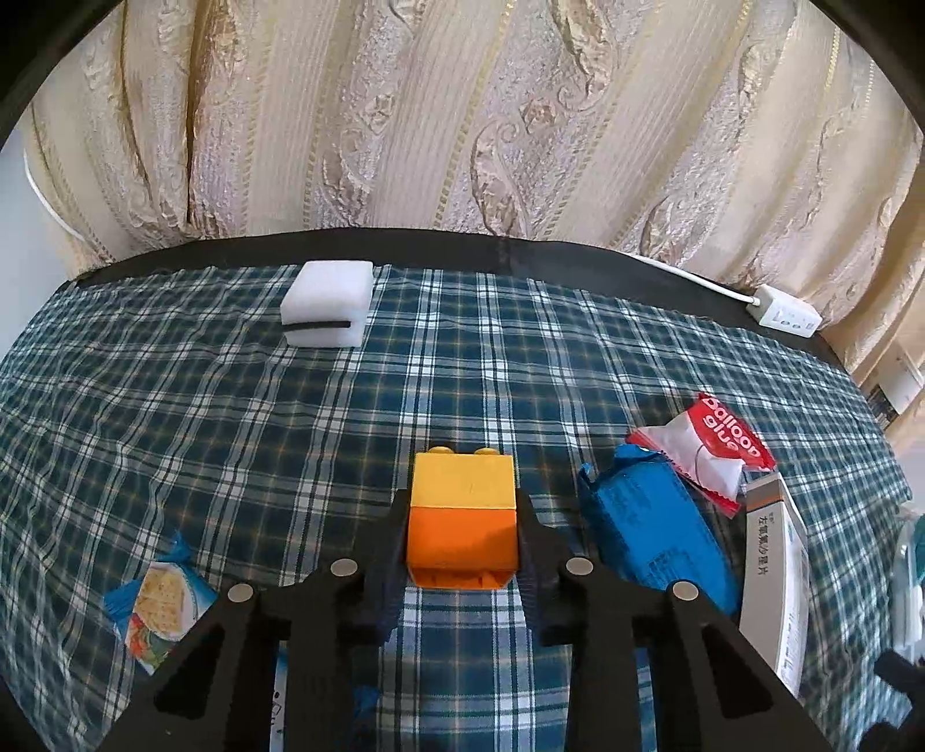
the yellow-and-orange toy brick located at (463, 507) aperture needed = 3.1 cm
the plaid cloth located at (159, 405) distance to camera = 14.1 cm
